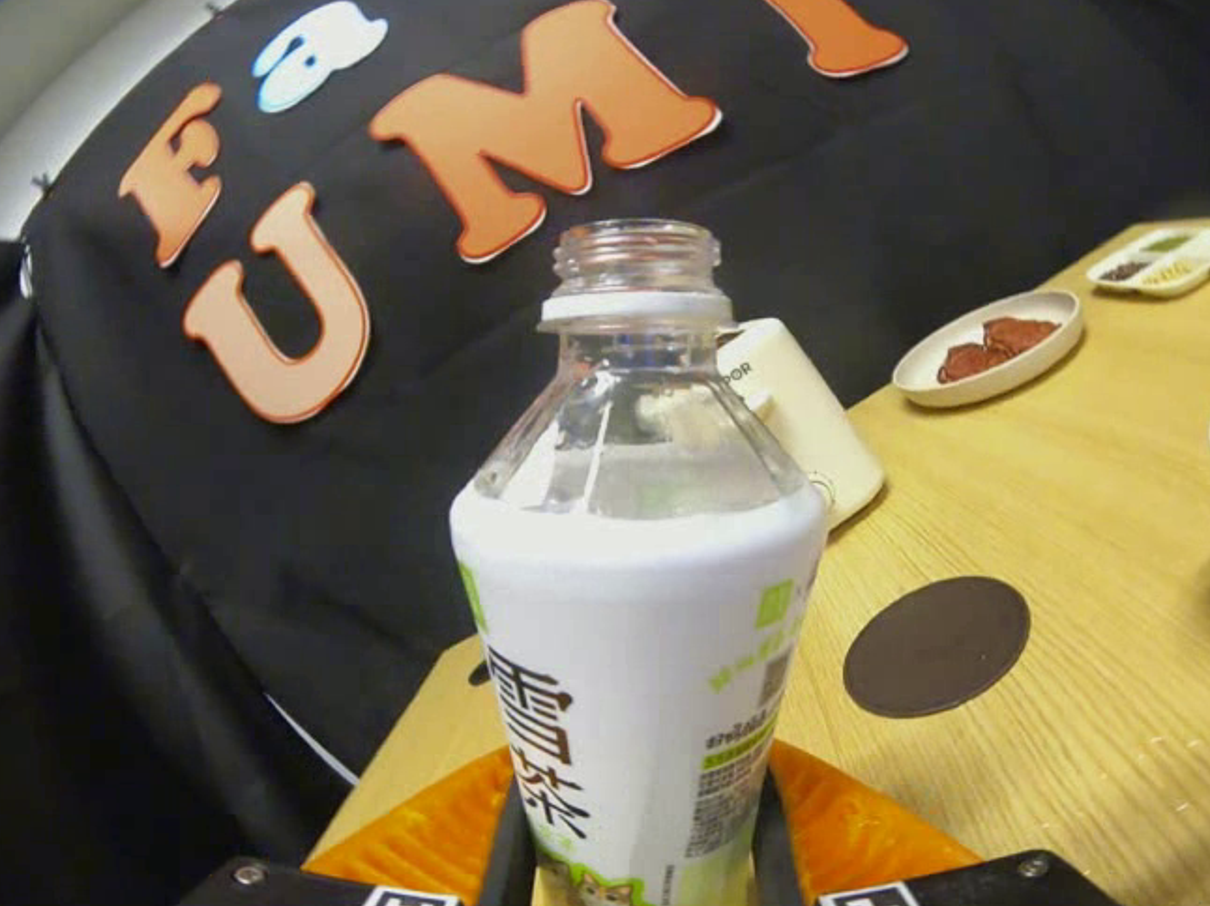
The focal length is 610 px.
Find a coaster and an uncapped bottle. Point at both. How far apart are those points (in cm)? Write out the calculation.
Coaster: pixel (937, 646), depth ~ 25.8 cm
Uncapped bottle: pixel (639, 676), depth ~ 8.1 cm
Gap in the image plane ~ 14.9 cm
Depth gap = 25.8 - 8.1 = 17.7 cm
Total distance = sqrt(gap in the image plane**2 + depth gap**2) = sqrt(14.9**2 + 17.7**2) = 23.1 cm
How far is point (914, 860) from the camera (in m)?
0.082
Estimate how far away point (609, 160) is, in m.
0.585
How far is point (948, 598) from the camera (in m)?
0.283
